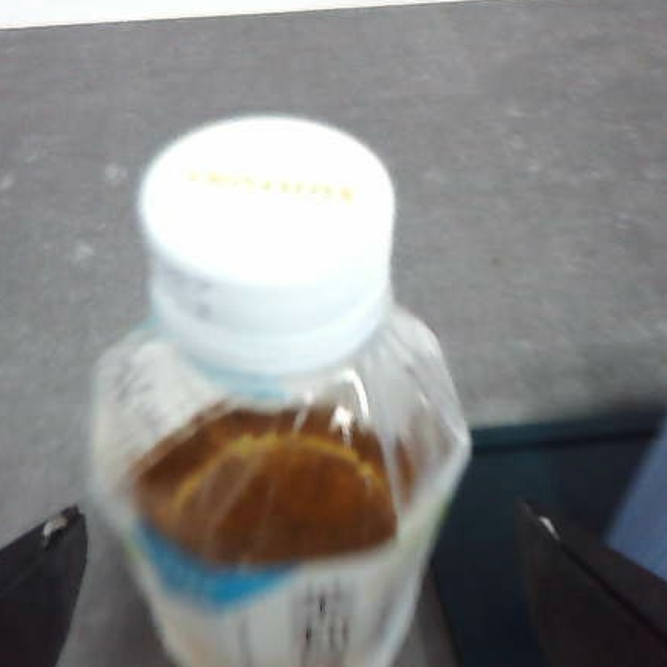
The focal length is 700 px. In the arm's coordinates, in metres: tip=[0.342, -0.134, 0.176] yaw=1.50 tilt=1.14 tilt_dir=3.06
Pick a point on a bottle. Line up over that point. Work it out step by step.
Bottle: at (268, 495)
Where the gripper would land: (308, 524)
Gap right in the image ≈ -0.007 m
Gap up in the image ≈ -0.006 m, after correcting for the viewing angle (in raw pixels, the point is above the landing spot)
Image right, in the arm's axes = (cos(yaw), sin(yaw)) = (cos(1.50), sin(1.50)) = (0.071, 0.997)
Image up, in the arm's axes = (-sin(yaw), cos(yaw)) = (-0.997, 0.071)
Move = gap right * image right + gap up * image up = -0.007 * (0.071, 0.997) + (-0.006) * (-0.997, 0.071) = (0.005, -0.007) m
New position = tip + move = (0.342, -0.134) + (0.005, -0.007) = (0.347, -0.141) m
Length of the move = sqrt(0.005^2 + (-0.007)^2) = 0.009 m
Lined up before the move (within 0.02 m)? 0.009 < 0.02, so yes
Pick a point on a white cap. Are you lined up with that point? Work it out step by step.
White cap: at (268, 200)
Where the gripper would land: (308, 524)
Gap right in the image ≈ -0.006 m
Gap up in the image ≈ 0.015 m
Image right, in the arm's axes = (cos(yaw), sin(yaw)) = (cos(1.50), sin(1.50)) = (0.071, 0.997)
Image up, in the arm's axes = (-sin(yaw), cos(yaw)) = (-0.997, 0.071)
Move = gap right * image right + gap up * image up = -0.006 * (0.071, 0.997) + 0.015 * (-0.997, 0.071) = (-0.015, -0.005) m
New position = tip + move = (0.342, -0.134) + (-0.015, -0.005) = (0.327, -0.139) m
Length of the move = sqrt((-0.015)^2 + (-0.005)^2) = 0.016 m
Lined up (within 0.02 m)? 0.016 < 0.02, so yes
